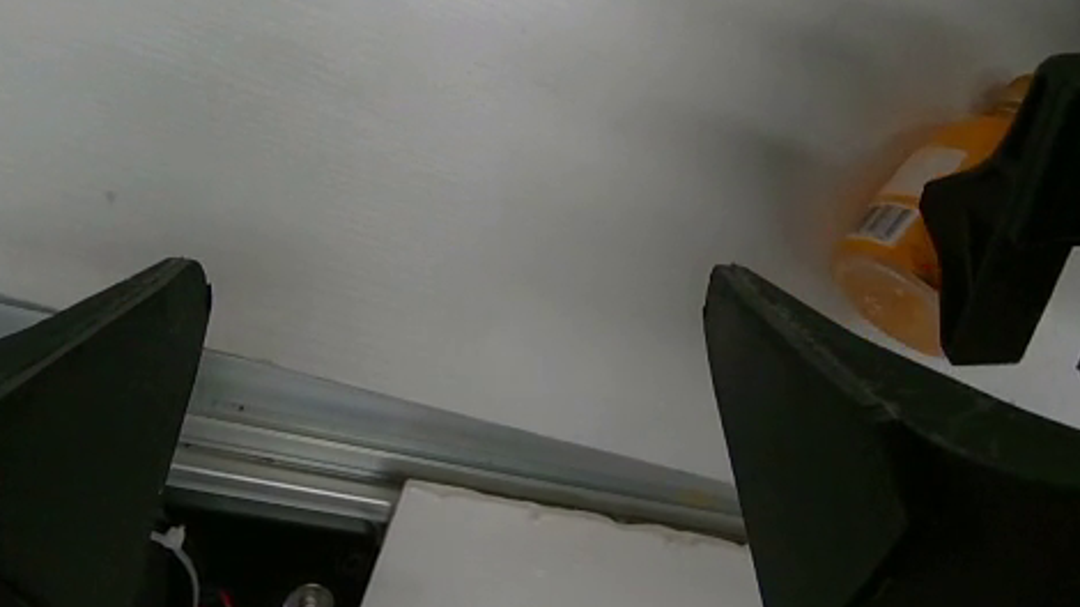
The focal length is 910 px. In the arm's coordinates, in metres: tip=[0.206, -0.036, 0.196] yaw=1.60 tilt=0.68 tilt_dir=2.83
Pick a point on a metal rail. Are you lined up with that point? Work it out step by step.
Metal rail: at (456, 426)
Going straight down, the gripper lands at: (338, 105)
Gap right in the image ≈ 0.042 m
Gap up in the image ≈ -0.137 m
Image right, in the arm's axes = (cos(yaw), sin(yaw)) = (cos(1.60), sin(1.60)) = (-0.029, 1.000)
Image up, in the arm's axes = (-sin(yaw), cos(yaw)) = (-1.000, -0.029)
Move = gap right × image right + gap up × image up = 0.042 × (-0.029, 1.000) + (-0.137) × (-1.000, -0.029) = (0.136, 0.046) m
Target = tip + move = (0.206, -0.036) + (0.136, 0.046) = (0.342, 0.010) m
Length of the move = √(0.136² + 0.046²) = 0.144 m
Lined up (within 0.02 m)? 0.144 ≥ 0.02, so no
